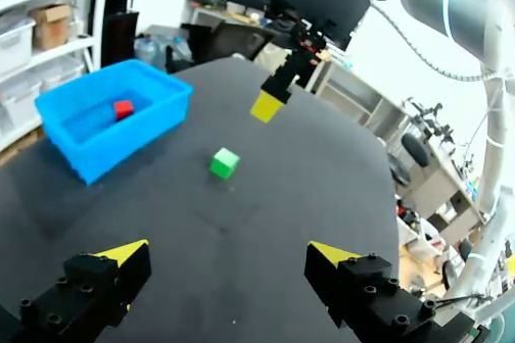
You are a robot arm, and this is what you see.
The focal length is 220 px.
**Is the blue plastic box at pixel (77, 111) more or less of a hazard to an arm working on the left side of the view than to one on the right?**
more

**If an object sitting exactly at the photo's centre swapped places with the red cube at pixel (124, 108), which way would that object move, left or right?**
left

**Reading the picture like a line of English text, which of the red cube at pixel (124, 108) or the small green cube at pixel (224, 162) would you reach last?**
the small green cube

